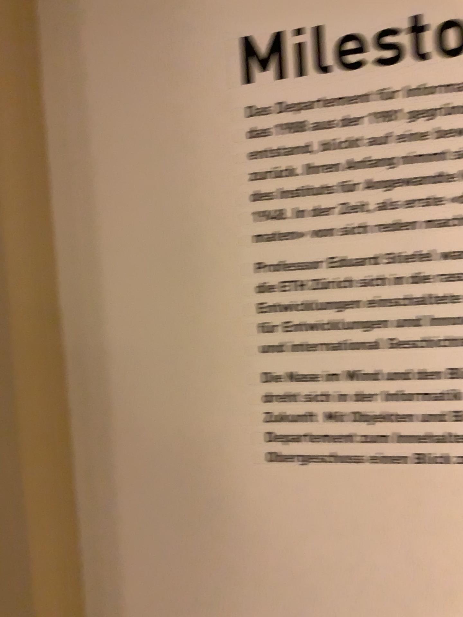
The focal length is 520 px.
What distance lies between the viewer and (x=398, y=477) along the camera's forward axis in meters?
0.80

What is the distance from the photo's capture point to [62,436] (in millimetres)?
885

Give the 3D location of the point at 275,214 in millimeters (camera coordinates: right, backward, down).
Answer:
(70, -819, -138)

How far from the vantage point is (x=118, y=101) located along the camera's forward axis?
0.86 m

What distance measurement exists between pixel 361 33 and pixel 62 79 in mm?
491

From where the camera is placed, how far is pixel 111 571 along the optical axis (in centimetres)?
91

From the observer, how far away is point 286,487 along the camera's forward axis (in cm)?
84

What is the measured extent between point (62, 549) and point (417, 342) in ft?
2.23

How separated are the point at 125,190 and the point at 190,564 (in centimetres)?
64

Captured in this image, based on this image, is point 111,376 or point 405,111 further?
point 111,376

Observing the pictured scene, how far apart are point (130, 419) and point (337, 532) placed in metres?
0.39

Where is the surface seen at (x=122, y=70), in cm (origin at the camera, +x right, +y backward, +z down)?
(-18, -85, -38)

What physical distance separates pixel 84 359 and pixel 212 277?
0.88ft

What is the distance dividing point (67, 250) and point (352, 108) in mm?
517

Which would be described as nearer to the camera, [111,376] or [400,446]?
[400,446]

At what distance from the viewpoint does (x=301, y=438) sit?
0.83 metres

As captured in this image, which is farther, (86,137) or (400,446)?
(86,137)

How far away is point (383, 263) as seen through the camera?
0.81 meters

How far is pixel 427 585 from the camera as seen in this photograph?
2.63ft

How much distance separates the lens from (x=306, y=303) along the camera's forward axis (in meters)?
0.83

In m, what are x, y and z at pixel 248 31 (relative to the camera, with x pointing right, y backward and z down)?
(0.03, -0.81, -0.42)
